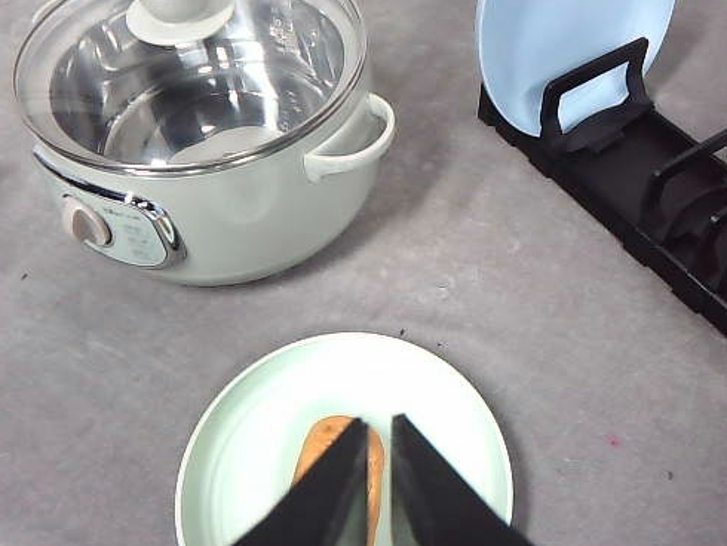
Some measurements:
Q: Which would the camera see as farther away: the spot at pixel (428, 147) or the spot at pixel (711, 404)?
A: the spot at pixel (428, 147)
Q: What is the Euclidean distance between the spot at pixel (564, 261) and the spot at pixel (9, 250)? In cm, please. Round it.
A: ~44cm
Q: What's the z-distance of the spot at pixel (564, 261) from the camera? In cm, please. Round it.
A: ~51cm
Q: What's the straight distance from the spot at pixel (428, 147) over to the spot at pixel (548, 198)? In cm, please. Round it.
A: ~12cm
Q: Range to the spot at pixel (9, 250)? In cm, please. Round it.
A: ~55cm
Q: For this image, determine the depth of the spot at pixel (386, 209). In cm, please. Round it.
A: ~55cm
